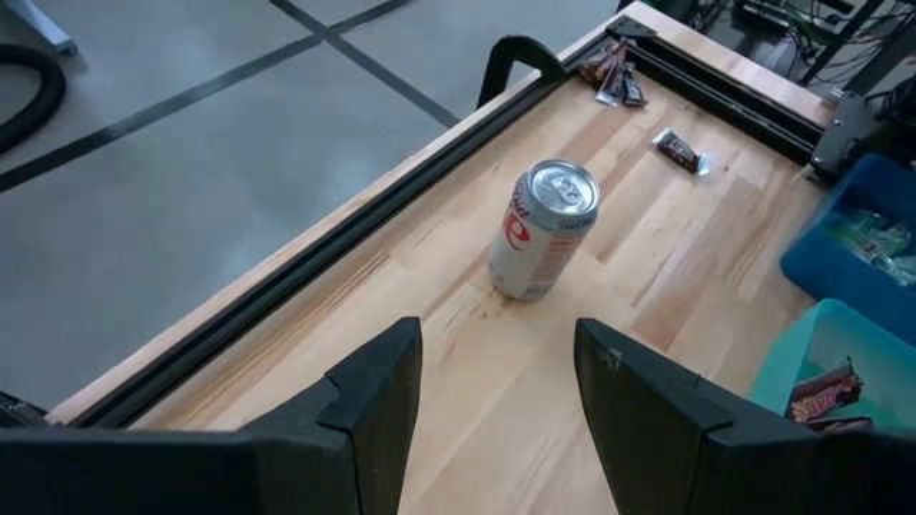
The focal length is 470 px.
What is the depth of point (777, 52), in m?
2.248
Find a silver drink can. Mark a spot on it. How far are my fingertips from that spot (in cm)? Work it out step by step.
Where the fingertips would meet: pixel (504, 342), depth: about 11.0 cm
Silver drink can: pixel (544, 228), depth: about 33.4 cm
Ahead = object depth - fingertip depth = 33.4 - 11.0 = 22.4 cm
Right of the fingertips: about 5.0 cm
Down from the fingertips: about -4.3 cm
Straight-line distance = sqrt(ahead^2 + right^2 + down^2) = sqrt(22.4^2 + 5.0^2 + (-4.3)^2) = 23.4 cm
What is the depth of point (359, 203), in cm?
44.0
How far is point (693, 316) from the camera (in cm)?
44.3
